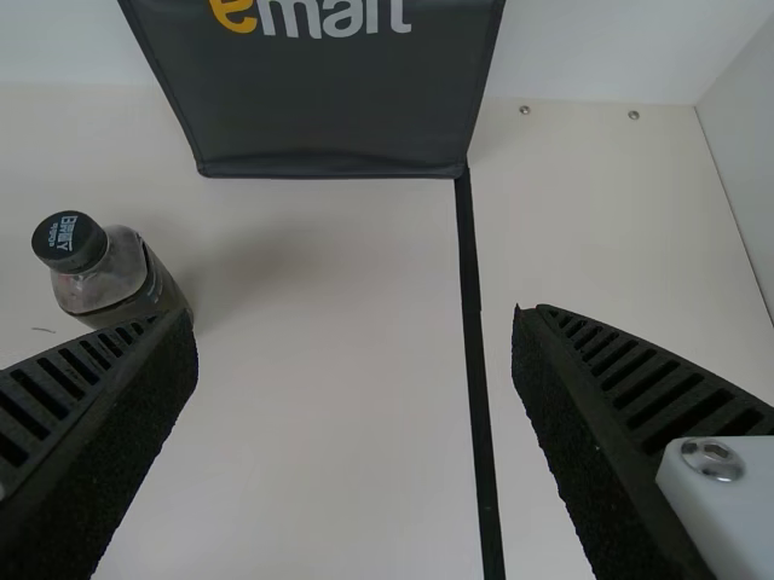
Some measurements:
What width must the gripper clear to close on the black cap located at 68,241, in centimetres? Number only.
4.2
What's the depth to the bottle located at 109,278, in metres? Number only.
0.326
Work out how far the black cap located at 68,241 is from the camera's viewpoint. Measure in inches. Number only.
11.9
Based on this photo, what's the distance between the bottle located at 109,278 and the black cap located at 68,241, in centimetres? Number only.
3.6
